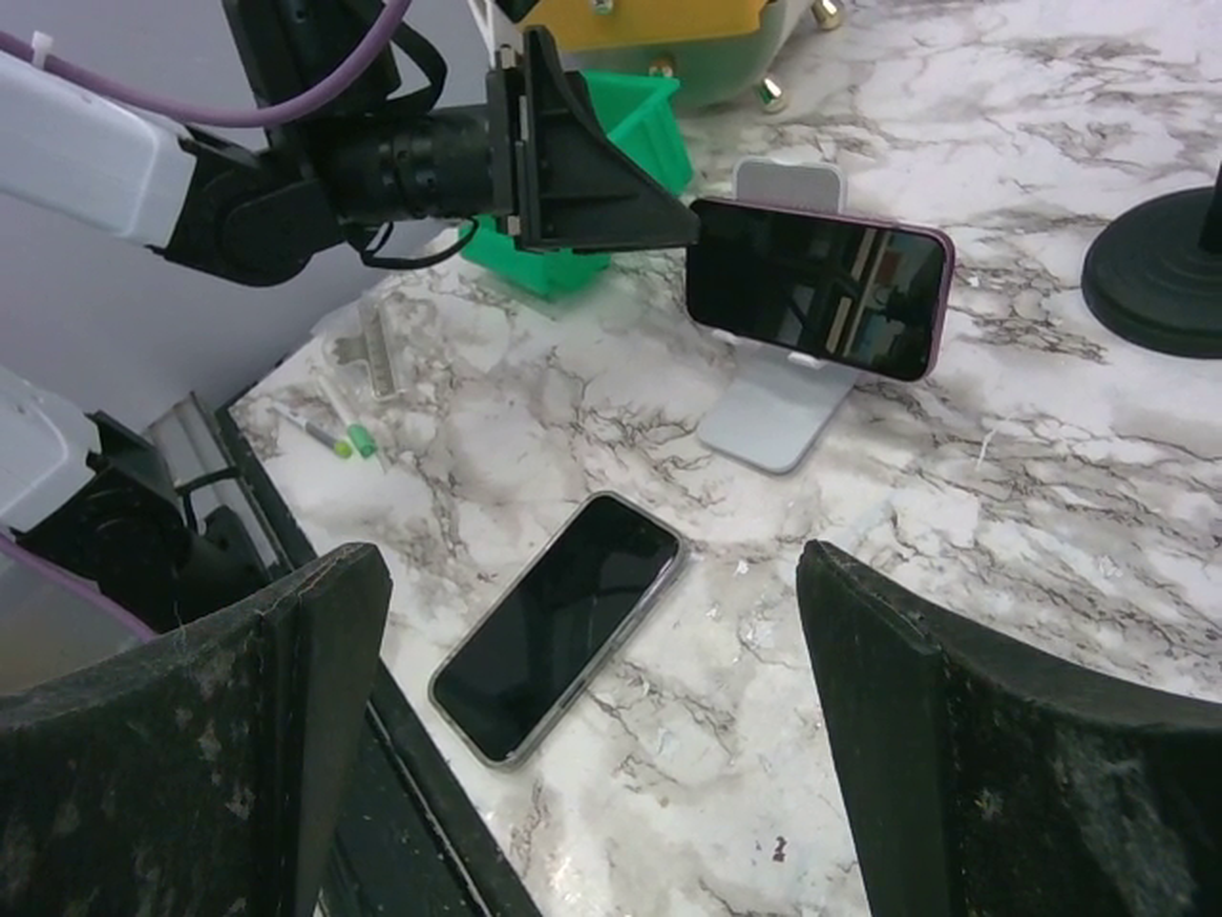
Can you confirm whether the purple phone at 850,291 is narrower than 10 cm?
A) Yes
B) No
A
Which way should someone move the purple phone at 850,291 so it appears centred left-to-right in the photo, with the camera unchanged?
A) left
B) right
A
Work out the camera-relative left/right, up/down and forward/back move that takes the small grey stand at 783,400 to the spot where the purple phone at 850,291 is.
A) right 1.6 cm, then down 4.6 cm, then back 7.3 cm
B) right 1.6 cm, then up 4.6 cm, then back 7.3 cm
B
